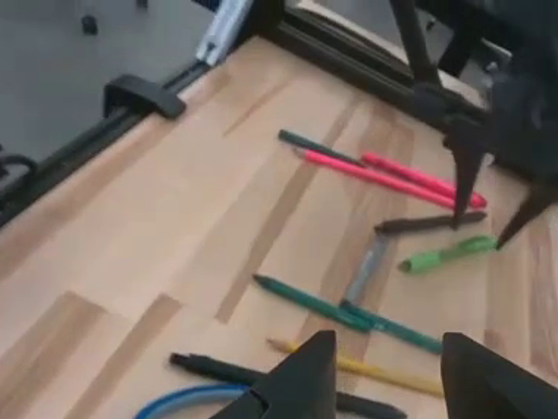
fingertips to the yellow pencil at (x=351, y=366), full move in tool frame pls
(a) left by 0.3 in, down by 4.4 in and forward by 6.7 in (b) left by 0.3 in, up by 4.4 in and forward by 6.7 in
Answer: a
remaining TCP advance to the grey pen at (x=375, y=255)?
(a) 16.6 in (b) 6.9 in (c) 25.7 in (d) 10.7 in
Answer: d
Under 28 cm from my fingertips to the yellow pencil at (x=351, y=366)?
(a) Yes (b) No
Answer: a
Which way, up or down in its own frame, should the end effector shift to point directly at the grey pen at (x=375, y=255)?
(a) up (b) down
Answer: b
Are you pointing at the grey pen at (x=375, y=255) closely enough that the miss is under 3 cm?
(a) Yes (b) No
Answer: b
